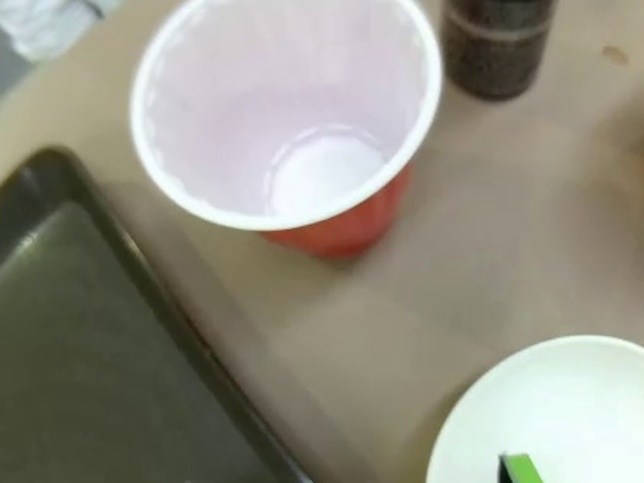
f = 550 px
camera to the spot at x=109, y=282 distance pls
(Unit: cm)
Answer:
25.4 cm
what is distance of the spot at x=539, y=0 to the camera
(Unit: cm)
Answer:
20.1 cm
In this picture, how far from the camera is the spot at x=452, y=207, in cm?
Answer:
25.8 cm
